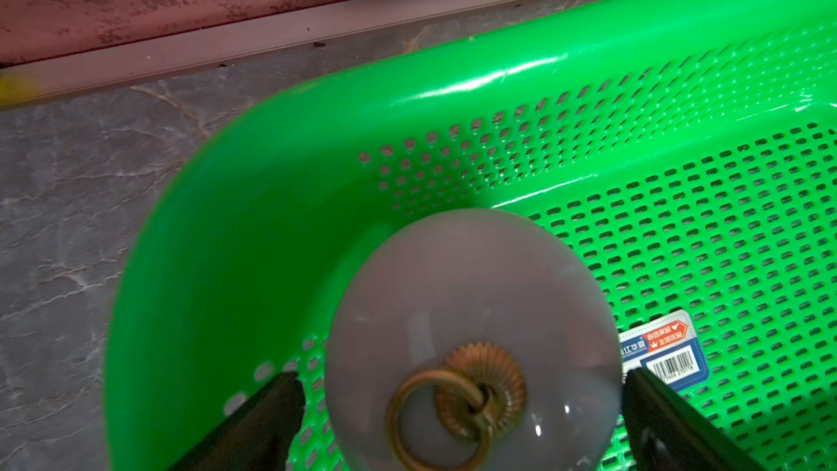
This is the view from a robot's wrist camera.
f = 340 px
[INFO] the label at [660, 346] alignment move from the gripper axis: 4.1 inches to the right; 2.2 inches down
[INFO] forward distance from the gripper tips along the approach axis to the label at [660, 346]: 2.4 inches
